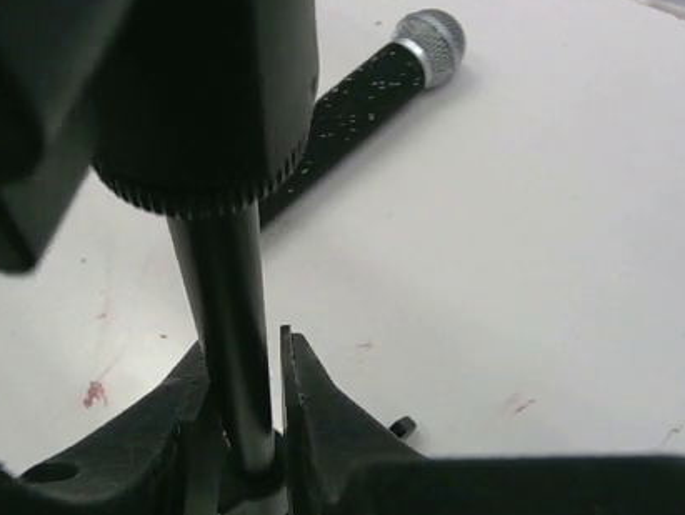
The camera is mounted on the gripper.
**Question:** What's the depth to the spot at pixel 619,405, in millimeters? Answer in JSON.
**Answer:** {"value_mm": 334}

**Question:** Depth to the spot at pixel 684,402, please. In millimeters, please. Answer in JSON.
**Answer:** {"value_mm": 333}

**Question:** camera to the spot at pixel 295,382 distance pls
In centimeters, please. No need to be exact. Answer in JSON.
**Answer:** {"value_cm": 11}

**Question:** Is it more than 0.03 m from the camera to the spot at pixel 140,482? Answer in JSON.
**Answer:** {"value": true}

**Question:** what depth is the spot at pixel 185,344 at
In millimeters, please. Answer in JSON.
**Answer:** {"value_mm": 367}

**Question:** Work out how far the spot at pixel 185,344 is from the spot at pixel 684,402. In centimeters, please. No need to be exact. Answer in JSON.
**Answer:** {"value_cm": 26}

